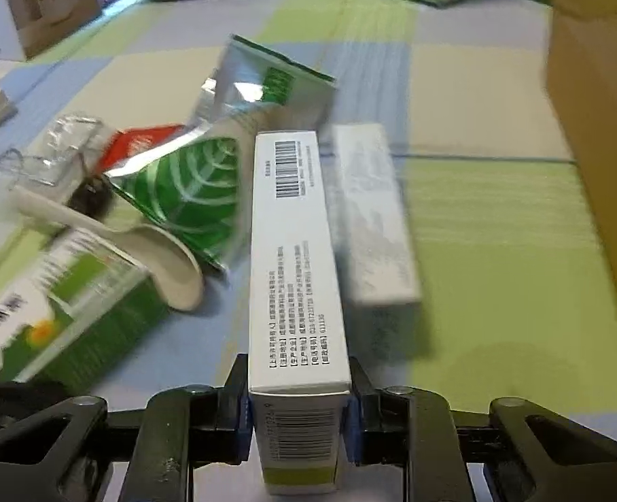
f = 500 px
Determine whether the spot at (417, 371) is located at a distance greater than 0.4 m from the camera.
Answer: nope
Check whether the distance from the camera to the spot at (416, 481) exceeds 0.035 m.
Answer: yep
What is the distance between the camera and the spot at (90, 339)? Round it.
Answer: around 0.20 m
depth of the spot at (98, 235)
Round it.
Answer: around 0.24 m
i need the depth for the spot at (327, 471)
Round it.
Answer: around 0.13 m
